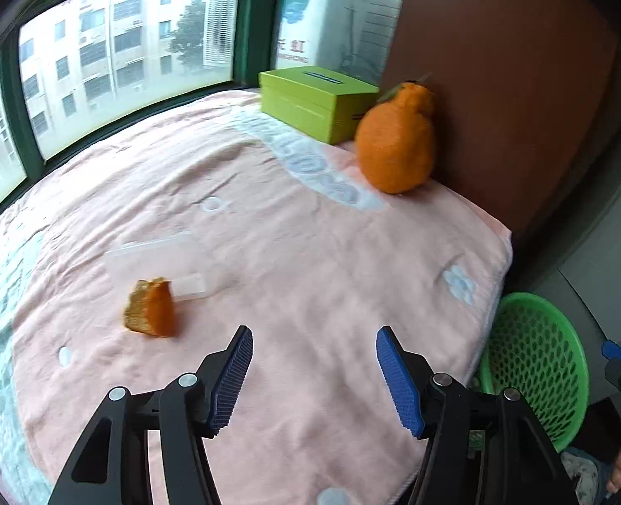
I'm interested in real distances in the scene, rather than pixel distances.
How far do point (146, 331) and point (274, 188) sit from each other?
213mm

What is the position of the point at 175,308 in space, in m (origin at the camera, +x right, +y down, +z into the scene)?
(-0.114, 0.045, 0.189)

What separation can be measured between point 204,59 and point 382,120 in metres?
0.568

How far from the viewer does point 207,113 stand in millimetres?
456

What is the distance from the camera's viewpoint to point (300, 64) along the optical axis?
2.451 feet

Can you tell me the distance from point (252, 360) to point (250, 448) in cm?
6.6

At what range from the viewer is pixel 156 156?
335mm

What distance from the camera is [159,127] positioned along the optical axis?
0.406 meters

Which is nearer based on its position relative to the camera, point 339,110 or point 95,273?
point 95,273

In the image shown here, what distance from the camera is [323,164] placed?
34.8 centimetres

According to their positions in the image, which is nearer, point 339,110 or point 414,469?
point 414,469

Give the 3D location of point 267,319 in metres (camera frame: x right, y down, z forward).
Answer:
(-0.034, 0.053, 0.194)

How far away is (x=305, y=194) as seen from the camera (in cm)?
29.8

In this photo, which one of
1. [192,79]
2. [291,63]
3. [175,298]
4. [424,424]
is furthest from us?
[291,63]

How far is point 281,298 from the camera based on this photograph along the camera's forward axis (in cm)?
20.7

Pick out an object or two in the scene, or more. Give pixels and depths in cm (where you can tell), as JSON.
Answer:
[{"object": "clear plastic wrapper", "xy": [160, 258]}, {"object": "lime-green box", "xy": [313, 97], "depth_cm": 34.6}, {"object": "basket", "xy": [533, 366]}, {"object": "whole orange fruit", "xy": [396, 142], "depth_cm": 25.9}, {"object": "pink blanket", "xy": [305, 250], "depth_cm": 24.2}]

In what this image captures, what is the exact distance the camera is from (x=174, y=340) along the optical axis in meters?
0.172

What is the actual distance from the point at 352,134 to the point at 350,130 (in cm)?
1.1
